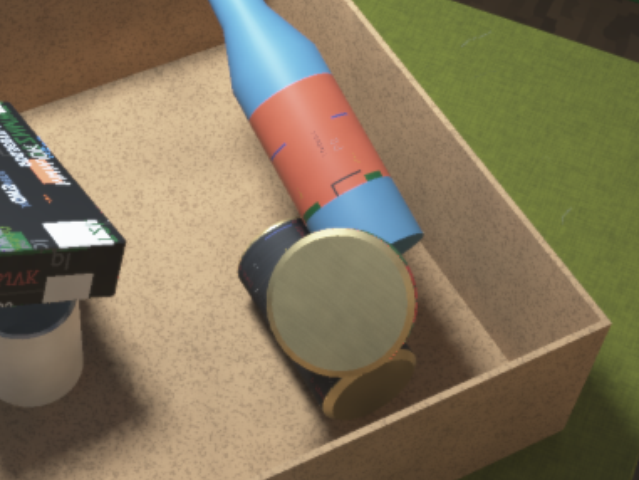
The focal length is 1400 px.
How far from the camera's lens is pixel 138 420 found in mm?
874

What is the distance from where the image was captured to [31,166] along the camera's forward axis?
0.861 meters

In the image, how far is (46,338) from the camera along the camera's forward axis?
2.687 ft

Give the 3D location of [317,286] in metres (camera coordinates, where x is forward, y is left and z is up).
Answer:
(0.798, 0.001, -0.026)

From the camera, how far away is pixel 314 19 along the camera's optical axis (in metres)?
1.005

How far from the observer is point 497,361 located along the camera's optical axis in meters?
0.926

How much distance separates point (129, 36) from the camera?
1021mm

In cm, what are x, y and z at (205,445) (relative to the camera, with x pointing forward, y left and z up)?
(86.7, 7.1, -12.8)

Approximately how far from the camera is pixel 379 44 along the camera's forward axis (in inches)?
36.61

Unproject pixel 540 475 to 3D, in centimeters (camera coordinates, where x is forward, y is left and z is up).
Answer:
(88.3, -13.8, -14.7)

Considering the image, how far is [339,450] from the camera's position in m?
0.747

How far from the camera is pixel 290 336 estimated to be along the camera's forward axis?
80.1cm
